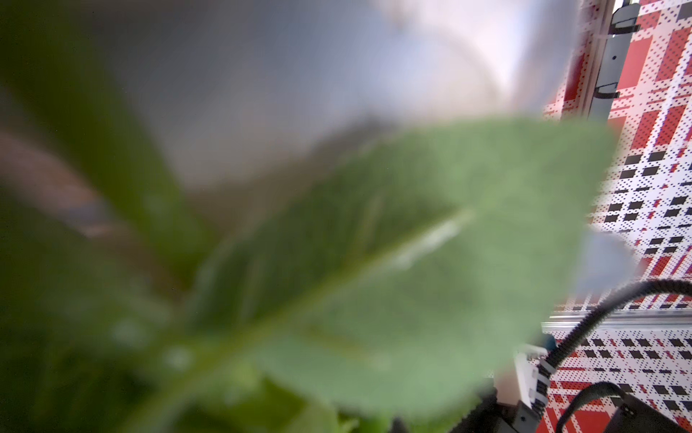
Am I right that the point at [628, 159] is closer to the camera than the point at [341, 402], or not?
Answer: no
Range to the point at [631, 385]? Roughly is fine.
Answer: 64 centimetres
What distance is the point at [563, 100] from the camera at? Roughly is fine.
Answer: 44 centimetres
Measure the straight-line distance from the point at [562, 93] to the point at [341, 402]. Roughly is fine.
Answer: 59 centimetres
